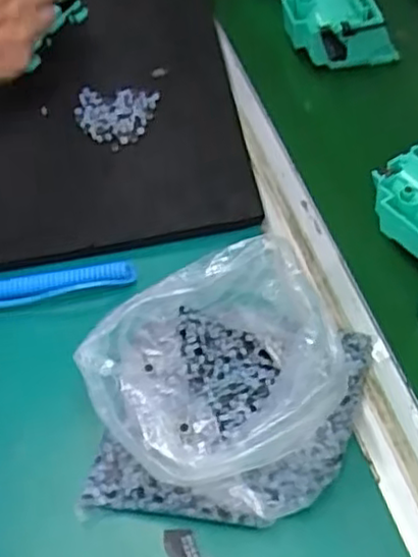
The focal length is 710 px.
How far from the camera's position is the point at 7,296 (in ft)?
1.398

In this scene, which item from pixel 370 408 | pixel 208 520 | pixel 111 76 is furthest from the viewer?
pixel 111 76

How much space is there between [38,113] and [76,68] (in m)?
0.058

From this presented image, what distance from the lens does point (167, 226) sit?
0.451 m

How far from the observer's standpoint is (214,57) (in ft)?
1.872

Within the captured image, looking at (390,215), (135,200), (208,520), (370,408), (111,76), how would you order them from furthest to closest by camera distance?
(111,76)
(135,200)
(390,215)
(370,408)
(208,520)

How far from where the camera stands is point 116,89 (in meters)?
0.533

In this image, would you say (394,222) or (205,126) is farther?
(205,126)

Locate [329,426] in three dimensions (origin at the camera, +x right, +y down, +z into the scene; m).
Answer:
(0.061, 0.074, 0.349)

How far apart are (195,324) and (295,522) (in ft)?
0.410

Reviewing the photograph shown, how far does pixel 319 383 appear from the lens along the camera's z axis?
0.975ft

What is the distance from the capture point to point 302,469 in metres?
0.337

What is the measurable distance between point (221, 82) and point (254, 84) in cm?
4.6

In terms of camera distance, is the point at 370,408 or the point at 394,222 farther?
the point at 394,222

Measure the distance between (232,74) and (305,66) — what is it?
61 millimetres

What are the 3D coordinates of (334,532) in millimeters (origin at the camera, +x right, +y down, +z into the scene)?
(59, 120, 328)

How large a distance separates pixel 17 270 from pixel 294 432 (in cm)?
22.3

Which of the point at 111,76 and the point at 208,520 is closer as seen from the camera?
the point at 208,520

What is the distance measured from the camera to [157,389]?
36.4cm

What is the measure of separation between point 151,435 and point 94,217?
19.3 cm

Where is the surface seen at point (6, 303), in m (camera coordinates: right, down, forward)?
(-0.120, 0.015, 0.426)

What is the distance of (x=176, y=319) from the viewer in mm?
398

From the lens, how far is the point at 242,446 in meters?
0.296
